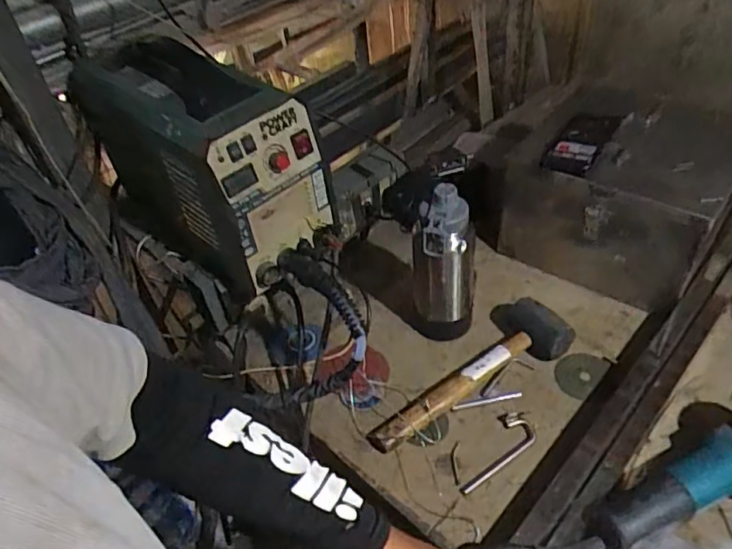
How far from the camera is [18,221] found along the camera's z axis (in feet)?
2.031

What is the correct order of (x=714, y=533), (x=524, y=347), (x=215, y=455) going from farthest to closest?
(x=524, y=347), (x=714, y=533), (x=215, y=455)

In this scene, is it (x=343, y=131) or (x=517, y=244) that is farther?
(x=343, y=131)

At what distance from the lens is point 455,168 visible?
1051 mm

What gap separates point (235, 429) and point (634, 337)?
69.3 cm

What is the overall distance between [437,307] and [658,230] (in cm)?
35.7

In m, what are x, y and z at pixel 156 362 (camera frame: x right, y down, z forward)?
(-0.170, 0.071, 0.466)

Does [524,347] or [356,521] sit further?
[524,347]

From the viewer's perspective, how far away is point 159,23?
698 millimetres

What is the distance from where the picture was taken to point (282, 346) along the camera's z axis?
3.050 ft

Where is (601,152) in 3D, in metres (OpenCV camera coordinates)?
(0.368, -0.190, 0.897)

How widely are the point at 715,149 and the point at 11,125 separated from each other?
99.7cm

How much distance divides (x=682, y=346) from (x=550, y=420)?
0.219 meters

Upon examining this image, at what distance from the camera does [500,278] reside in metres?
1.007

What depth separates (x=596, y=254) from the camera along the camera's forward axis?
95.0cm

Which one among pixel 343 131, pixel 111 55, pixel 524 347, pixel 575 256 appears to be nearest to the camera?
pixel 111 55

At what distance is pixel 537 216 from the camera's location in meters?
1.020

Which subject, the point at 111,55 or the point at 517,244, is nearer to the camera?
the point at 111,55

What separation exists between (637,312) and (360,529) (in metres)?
0.667

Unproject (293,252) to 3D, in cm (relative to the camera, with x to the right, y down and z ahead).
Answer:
(-9.6, -2.9, 75.8)

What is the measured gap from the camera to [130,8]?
2.371ft

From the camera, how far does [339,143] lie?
1620 millimetres

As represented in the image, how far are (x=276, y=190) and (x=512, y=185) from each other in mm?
504
